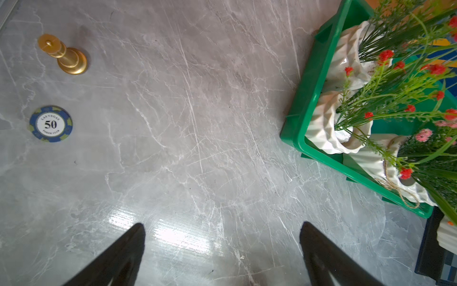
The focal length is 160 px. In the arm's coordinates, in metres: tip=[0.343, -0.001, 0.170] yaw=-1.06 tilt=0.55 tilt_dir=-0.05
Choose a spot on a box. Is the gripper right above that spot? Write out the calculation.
Box: at (300, 138)
Where the gripper would land: (192, 175)
Gap right in the picture: about 0.143 m
Gap up in the picture: about 0.052 m
Picture right, in the arm's axes = (cos(yaw), sin(yaw)) = (cos(-1.06), sin(-1.06)) = (0.489, -0.872)
Picture up, in the arm's axes = (-sin(yaw), cos(yaw)) = (0.872, 0.489)
Move = gap right * picture right + gap up * picture up = 0.143 * (0.489, -0.872) + 0.052 * (0.872, 0.489) = (0.115, -0.099) m
Target = tip + move = (0.343, -0.001) + (0.115, -0.099) = (0.458, -0.100) m
Length of the move = sqrt(0.115^2 + (-0.099)^2) = 0.152 m
Lined up (within 0.02 m)? 0.152 >= 0.02, so no
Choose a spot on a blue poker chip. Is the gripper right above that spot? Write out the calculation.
Blue poker chip: at (51, 124)
Where the gripper would land: (192, 175)
Gap right in the picture: about -0.166 m
Gap up in the picture: about 0.069 m
Picture right, in the arm's axes = (cos(yaw), sin(yaw)) = (cos(-1.06), sin(-1.06)) = (0.489, -0.872)
Picture up, in the arm's axes = (-sin(yaw), cos(yaw)) = (0.872, 0.489)
Move = gap right * picture right + gap up * picture up = -0.166 * (0.489, -0.872) + 0.069 * (0.872, 0.489) = (-0.021, 0.178) m
Target = tip + move = (0.343, -0.001) + (-0.021, 0.178) = (0.322, 0.177) m
Length of the move = sqrt((-0.021)^2 + 0.178^2) = 0.179 m
Lined up (within 0.02 m)? 0.179 >= 0.02, so no
